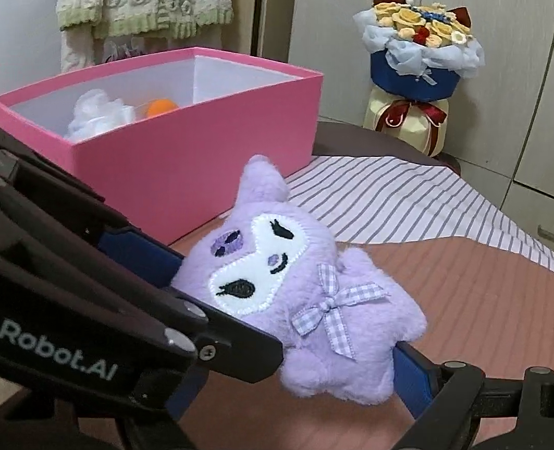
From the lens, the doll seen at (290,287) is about 13.1 cm away.
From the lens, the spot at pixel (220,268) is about 13.9 cm away.
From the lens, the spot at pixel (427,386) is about 9.8 cm away.
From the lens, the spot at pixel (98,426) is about 17.2 cm away.
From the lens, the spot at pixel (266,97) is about 32.9 cm away.
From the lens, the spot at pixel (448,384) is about 8.1 cm away.
